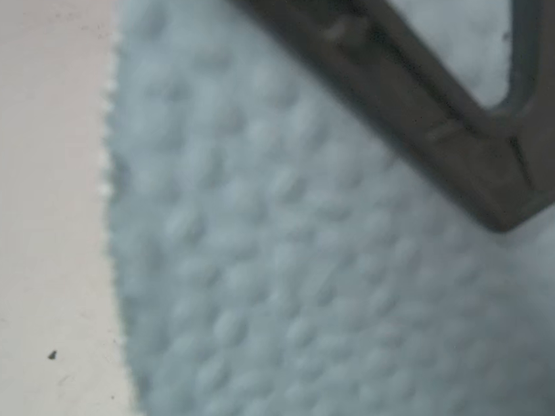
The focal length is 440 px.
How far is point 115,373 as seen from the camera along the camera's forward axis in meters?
0.242

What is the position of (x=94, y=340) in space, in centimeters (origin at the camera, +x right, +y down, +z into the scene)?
(-8.2, 5.8, 24.9)

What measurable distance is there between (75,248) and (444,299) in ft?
0.807

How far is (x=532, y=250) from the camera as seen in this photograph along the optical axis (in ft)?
0.177

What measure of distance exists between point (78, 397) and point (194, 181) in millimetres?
215

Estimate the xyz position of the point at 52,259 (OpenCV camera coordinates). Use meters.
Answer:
(-0.108, 0.023, 0.266)

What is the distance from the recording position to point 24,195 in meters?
0.283

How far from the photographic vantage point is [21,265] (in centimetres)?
26.4

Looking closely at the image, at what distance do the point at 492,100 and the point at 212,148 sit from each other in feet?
0.111

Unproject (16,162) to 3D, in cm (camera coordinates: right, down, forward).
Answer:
(-13.7, -2.5, 29.2)

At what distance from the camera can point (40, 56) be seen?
0.332m

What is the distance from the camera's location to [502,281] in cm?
5.6

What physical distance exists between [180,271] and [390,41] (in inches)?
1.32

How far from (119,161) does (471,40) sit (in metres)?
0.042

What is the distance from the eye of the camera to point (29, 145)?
0.977ft

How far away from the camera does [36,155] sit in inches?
11.61

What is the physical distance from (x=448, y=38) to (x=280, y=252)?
31 millimetres

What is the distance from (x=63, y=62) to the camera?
33.2cm
